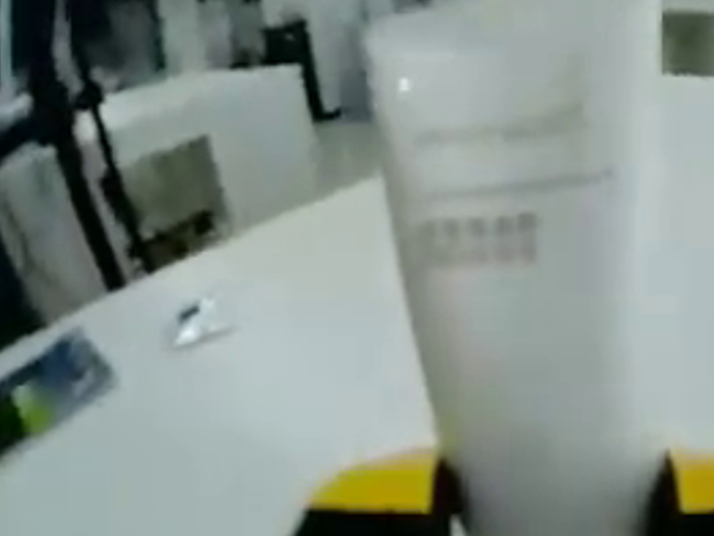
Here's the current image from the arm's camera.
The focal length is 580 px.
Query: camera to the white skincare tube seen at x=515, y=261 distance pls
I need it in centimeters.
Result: 8.1 centimeters.
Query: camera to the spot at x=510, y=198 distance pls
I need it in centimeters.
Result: 8.0 centimeters.
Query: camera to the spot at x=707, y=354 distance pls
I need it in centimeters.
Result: 23.2 centimeters.
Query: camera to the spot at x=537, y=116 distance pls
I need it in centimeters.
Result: 7.6 centimeters.
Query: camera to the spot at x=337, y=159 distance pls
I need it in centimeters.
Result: 344.8 centimeters.
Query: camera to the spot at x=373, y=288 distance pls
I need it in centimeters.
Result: 39.2 centimeters.
